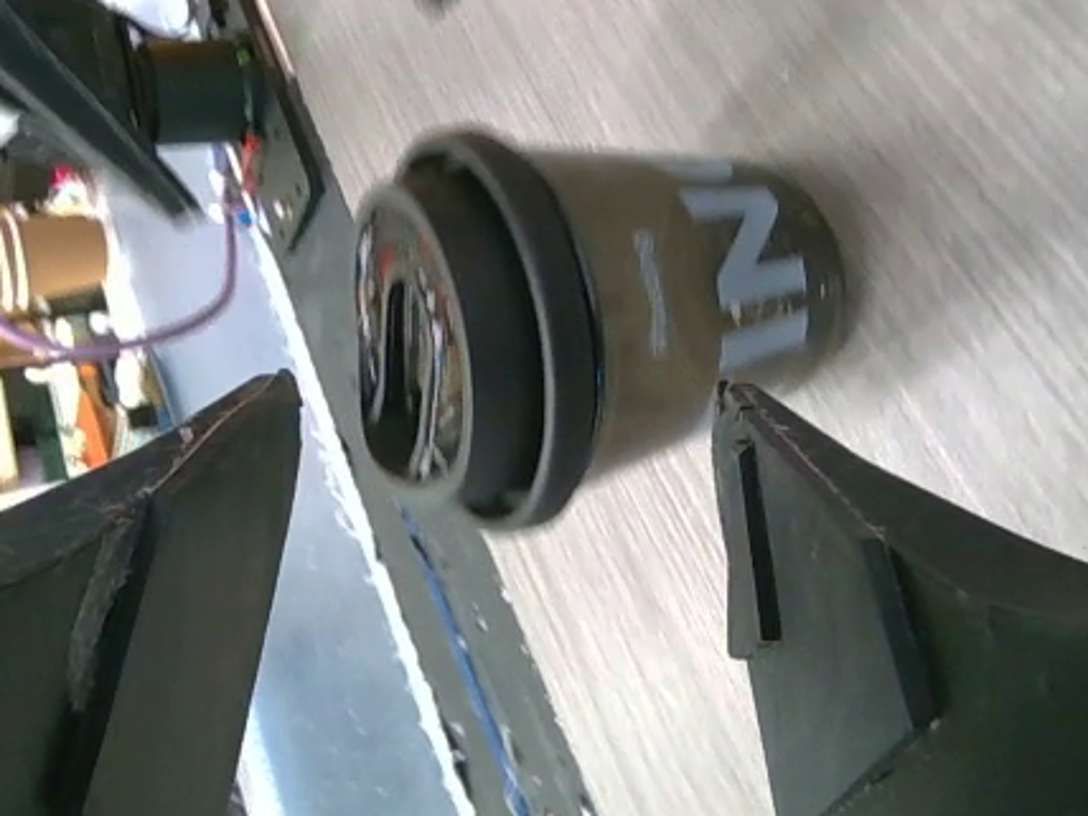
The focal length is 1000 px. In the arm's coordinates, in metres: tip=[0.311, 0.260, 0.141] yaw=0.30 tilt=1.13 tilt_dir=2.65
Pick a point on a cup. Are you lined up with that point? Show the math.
Cup: at (560, 303)
Where the gripper would land if lowered vertically: (984, 312)
Offset right in the picture ≈ -0.025 m
Offset up in the picture ≈ 0.009 m
Picture right, in the arm's axes = (cos(yaw), sin(yaw)) = (cos(0.30), sin(0.30)) = (0.955, 0.296)
Picture up, in the arm's axes = (-sin(yaw), cos(yaw)) = (-0.296, 0.955)
Move = offset right * picture right + offset up * picture up = -0.025 * (0.955, 0.296) + 0.009 * (-0.296, 0.955) = (-0.027, 0.001) m
New position = tip + move = (0.311, 0.260) + (-0.027, 0.001) = (0.284, 0.261) m
Distance to move = sqrt((-0.027)^2 + 0.001^2) = 0.027 m
Lined up (within 0.02 m)? 0.027 >= 0.02, so no
